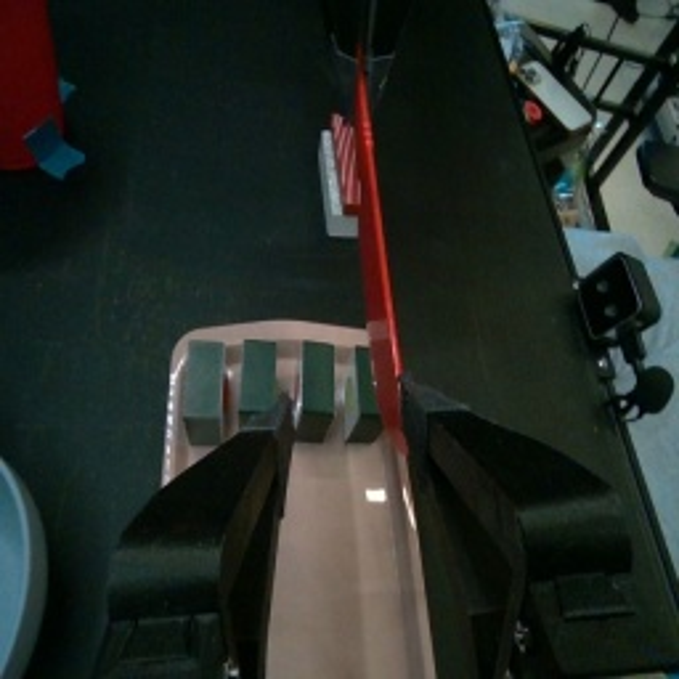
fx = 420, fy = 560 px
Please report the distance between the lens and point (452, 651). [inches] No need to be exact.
10 inches

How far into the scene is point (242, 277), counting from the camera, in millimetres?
322 millimetres

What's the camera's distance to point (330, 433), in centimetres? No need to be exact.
29 centimetres

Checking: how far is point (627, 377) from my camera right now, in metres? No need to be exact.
0.36 metres

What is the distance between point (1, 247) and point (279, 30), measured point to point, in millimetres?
308 millimetres

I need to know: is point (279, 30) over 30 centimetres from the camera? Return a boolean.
true

